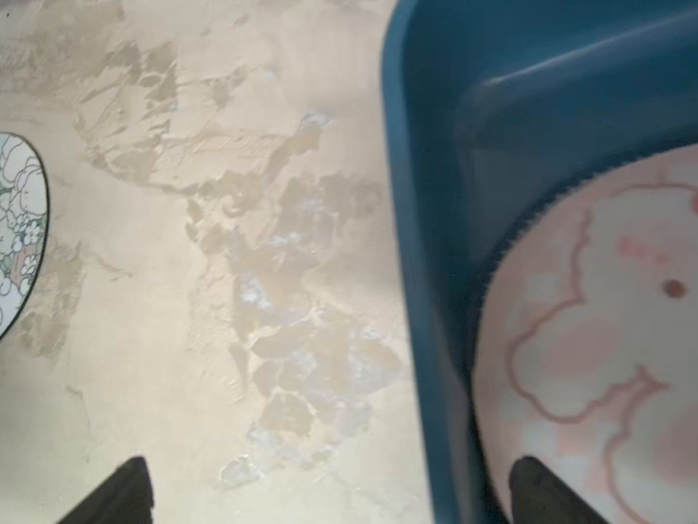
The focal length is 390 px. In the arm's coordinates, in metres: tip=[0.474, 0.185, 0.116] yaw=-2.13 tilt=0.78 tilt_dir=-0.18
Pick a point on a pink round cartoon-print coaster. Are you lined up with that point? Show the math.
Pink round cartoon-print coaster: pixel (681, 369)
Where the gripper would land if it went straight down: (403, 432)
Error right in the image ≈ 0.100 m
Error up in the image ≈ 0.027 m
Image right, in the arm's axes = (cos(yaw), sin(yaw)) = (cos(-2.13), sin(-2.13)) = (-0.531, -0.848)
Image up, in the arm's axes = (-sin(yaw), cos(yaw)) = (0.848, -0.531)
Move = error right * image right + error up * image up = 0.100 * (-0.531, -0.848) + 0.027 * (0.848, -0.531) = (-0.030, -0.099) m
Target = tip + move = (0.474, 0.185) + (-0.030, -0.099) = (0.444, 0.086) m
Distance to move = sqrt((-0.030)^2 + (-0.099)^2) = 0.103 m
Lined up (within 0.02 m)? 0.103 >= 0.02, so no
